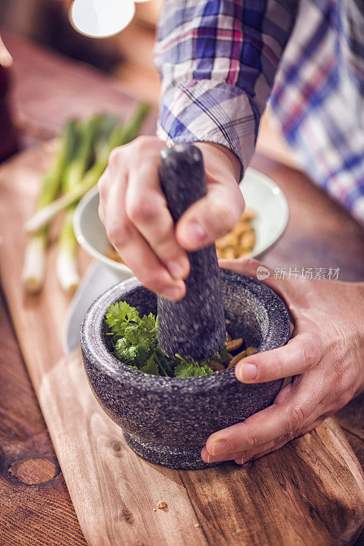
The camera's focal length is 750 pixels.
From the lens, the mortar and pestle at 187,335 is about 472mm away.
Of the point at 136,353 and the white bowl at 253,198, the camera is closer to the point at 136,353.
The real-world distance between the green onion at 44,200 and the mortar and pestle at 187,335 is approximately 317mm.
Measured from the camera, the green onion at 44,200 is 735mm away.
